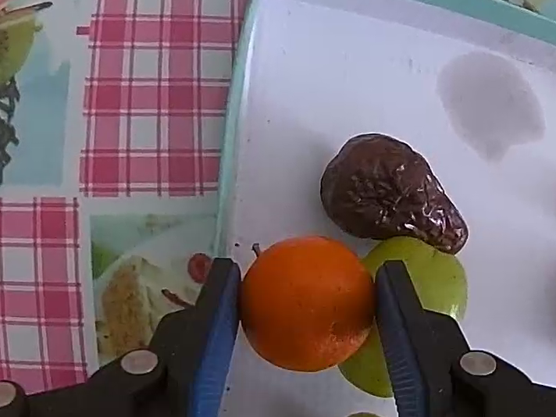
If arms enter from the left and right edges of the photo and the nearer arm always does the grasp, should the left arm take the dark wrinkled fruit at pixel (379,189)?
No.
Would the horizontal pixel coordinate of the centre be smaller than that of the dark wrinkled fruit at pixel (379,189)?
Yes.
